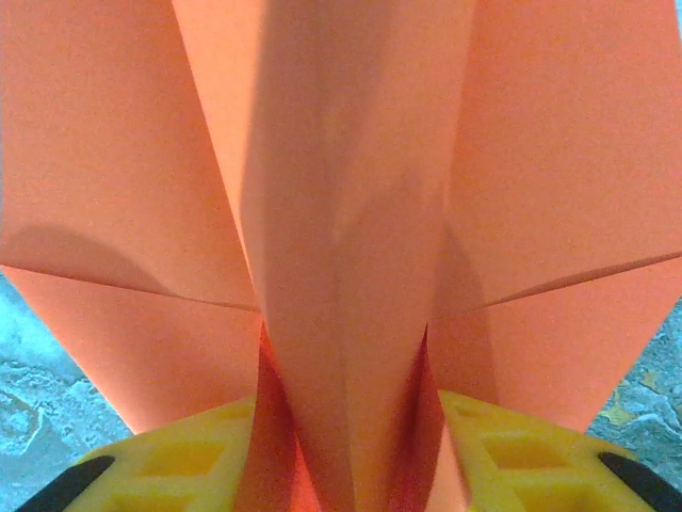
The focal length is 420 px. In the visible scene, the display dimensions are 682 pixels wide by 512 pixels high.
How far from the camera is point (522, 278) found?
0.266 feet

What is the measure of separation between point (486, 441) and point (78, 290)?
8.2 cm

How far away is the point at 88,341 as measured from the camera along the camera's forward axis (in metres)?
0.09

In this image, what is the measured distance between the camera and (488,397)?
86 millimetres

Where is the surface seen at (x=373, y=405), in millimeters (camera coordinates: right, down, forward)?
(5, 28, 78)

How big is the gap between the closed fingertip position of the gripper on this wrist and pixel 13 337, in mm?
79

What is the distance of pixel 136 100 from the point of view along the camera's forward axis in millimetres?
76

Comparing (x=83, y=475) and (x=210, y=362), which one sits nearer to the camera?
(x=83, y=475)

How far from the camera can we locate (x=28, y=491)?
99mm

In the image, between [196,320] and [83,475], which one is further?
[196,320]

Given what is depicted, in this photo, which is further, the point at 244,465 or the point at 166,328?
the point at 166,328

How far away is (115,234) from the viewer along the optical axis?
0.267 ft

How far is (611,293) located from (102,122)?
102mm

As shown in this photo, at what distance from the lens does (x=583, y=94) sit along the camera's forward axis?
0.242 ft

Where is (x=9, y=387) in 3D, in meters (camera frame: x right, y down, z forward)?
(-0.078, 0.030, 0.096)

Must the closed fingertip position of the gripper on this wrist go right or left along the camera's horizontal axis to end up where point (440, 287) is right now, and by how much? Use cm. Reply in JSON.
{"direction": "right", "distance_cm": 1.7}

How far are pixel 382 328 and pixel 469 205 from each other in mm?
28

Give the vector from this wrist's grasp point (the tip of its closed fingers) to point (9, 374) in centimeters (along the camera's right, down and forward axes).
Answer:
(-7.9, -0.8, 0.2)

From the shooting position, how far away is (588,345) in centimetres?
8.3

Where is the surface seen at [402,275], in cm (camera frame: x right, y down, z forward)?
(1.0, 0.3, 7.4)

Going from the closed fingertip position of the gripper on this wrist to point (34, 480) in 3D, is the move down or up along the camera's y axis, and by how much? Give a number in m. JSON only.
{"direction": "down", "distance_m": 0.018}

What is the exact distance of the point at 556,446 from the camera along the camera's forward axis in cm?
6.5

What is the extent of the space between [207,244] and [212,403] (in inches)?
1.34

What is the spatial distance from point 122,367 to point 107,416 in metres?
0.02

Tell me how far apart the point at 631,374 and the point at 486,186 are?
0.176ft
